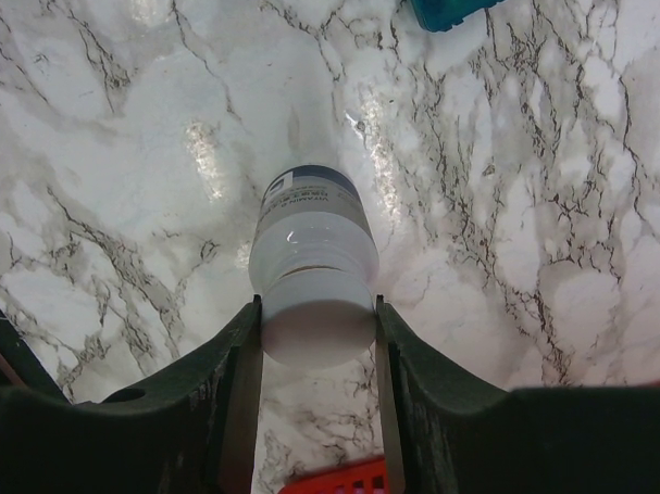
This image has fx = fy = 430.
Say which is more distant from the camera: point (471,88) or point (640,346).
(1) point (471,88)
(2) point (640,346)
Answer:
(2)
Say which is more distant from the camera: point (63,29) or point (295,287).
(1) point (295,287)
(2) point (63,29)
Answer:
(2)
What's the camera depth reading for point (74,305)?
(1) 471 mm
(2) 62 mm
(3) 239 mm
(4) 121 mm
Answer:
(3)
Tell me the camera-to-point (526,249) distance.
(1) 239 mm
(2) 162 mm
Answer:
(1)
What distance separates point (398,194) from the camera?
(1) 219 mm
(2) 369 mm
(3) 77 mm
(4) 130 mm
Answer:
(1)
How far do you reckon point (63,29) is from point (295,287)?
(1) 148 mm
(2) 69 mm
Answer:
(1)
